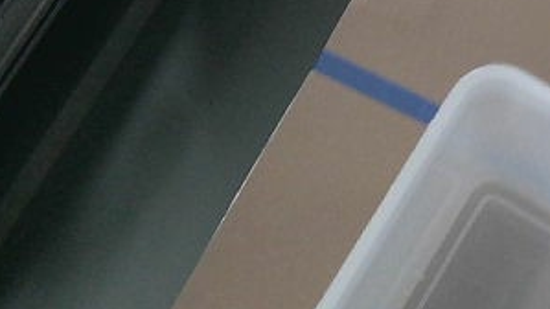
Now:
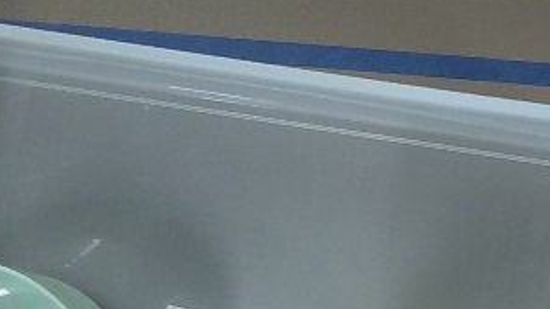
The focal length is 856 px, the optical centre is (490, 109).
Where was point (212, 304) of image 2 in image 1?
out of view
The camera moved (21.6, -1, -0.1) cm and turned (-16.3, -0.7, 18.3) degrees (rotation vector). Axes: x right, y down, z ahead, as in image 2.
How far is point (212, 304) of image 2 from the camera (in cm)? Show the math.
In image 1: out of view, so can't triangulate
Depth ≈ 35.9 cm
